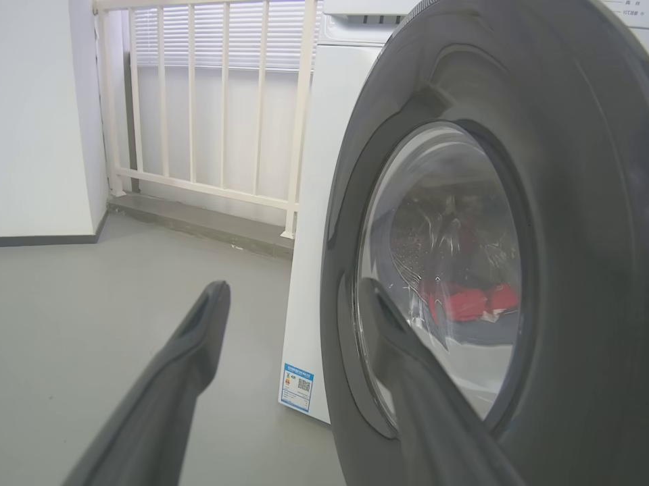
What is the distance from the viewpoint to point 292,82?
3.569ft

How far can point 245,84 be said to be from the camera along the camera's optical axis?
1131 mm

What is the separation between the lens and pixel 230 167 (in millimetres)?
1288

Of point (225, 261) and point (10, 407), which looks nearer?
point (10, 407)

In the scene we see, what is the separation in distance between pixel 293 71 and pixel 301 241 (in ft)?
2.483

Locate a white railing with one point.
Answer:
(199, 102)

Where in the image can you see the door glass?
[464, 300]

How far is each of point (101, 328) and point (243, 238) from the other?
646 mm

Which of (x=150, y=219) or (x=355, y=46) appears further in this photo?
(x=150, y=219)

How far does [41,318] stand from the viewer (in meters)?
0.908

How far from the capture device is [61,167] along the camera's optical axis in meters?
1.180

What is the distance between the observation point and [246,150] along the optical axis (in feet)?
4.064

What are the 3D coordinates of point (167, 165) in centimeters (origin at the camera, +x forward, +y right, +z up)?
(136.4, -67.3, 33.4)

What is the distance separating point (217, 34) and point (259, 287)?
912 mm

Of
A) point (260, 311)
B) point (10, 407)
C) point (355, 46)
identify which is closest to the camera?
point (355, 46)

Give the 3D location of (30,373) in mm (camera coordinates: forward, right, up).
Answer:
(728, -716, -323)

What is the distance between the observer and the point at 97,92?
4.120ft

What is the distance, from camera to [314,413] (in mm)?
719

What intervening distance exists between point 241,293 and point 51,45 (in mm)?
1098
